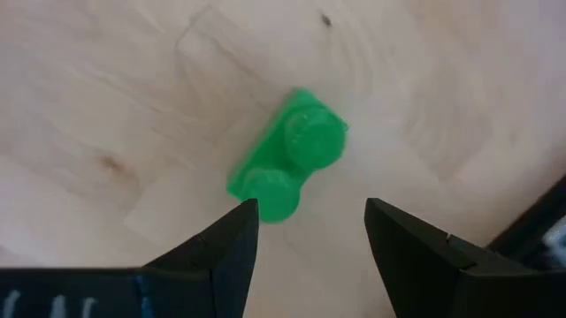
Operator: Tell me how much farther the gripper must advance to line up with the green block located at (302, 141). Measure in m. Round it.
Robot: 0.03 m along the approach axis.
